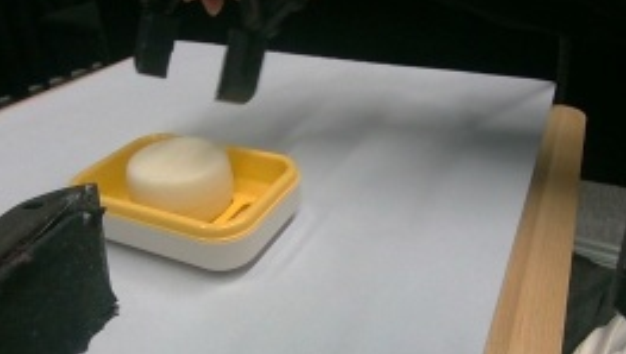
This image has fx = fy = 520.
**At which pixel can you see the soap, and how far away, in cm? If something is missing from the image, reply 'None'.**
(177, 177), 30.1 cm

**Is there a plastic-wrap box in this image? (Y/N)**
N.

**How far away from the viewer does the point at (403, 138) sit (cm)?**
Close to 44.6 cm.

